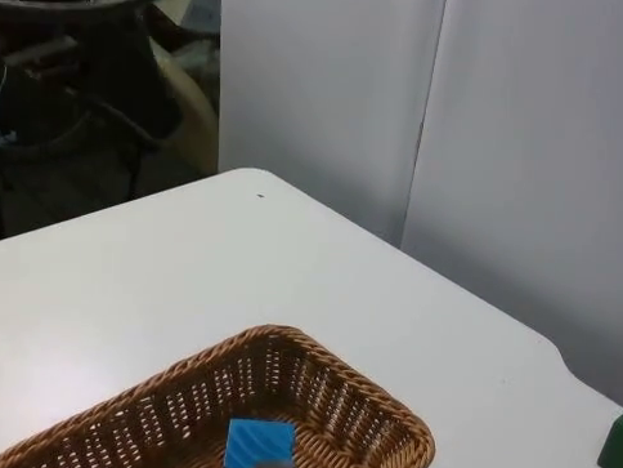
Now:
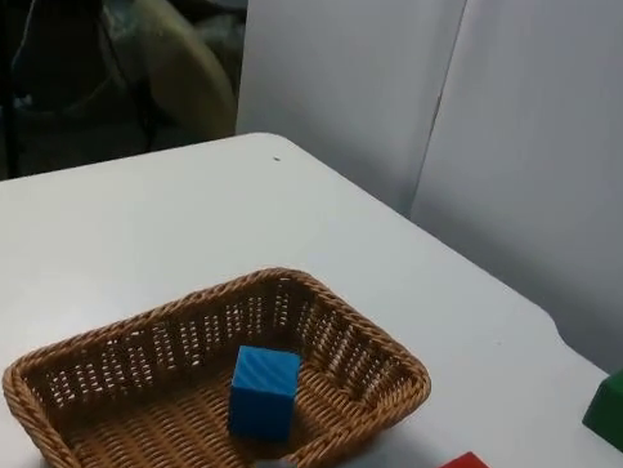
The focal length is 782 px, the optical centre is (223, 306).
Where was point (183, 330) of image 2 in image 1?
[170, 403]
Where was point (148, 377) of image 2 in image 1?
[137, 457]
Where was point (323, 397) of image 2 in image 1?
[323, 462]
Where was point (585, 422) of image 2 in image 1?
[600, 463]
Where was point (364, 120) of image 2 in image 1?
[347, 149]
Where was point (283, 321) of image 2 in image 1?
[276, 380]
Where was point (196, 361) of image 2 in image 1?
[186, 433]
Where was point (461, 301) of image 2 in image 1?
[461, 337]
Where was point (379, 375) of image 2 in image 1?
[379, 436]
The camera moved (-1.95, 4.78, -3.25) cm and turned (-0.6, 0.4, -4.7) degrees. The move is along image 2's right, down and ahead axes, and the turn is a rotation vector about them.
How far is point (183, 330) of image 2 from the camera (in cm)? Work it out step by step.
Same point in image 1: (170, 403)
Lens distortion: small
With the camera's turn undone = (170, 403) rotated by (0.6, -0.4, 4.7) degrees = (157, 390)
Shift in y = 390 - 330 = 60 px
Pixels from centre = 390 - 306 = 84 px
Depth = (focal length * move down - pixels from centre * move ahead) / shift = (782 * 4.78 - 84 * (-3.25)) / 60 = (3737.96 - (-273)) / 60 = 4010.96 / 60 = 66.8 cm
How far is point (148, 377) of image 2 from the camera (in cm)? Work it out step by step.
Same point in image 1: (137, 457)
Lens distortion: small
With the camera's turn undone = (137, 457) rotated by (0.6, -0.4, 4.7) degrees = (120, 441)
Shift in y = 441 - 377 = 64 px
Pixels from centre = 441 - 306 = 135 px
Depth = (focal length * move down - pixels from centre * move ahead) / shift = (782 * 4.78 - 135 * (-3.25)) / 64 = (3737.96 - (-438.75)) / 64 = 4176.71 / 64 = 65.3 cm
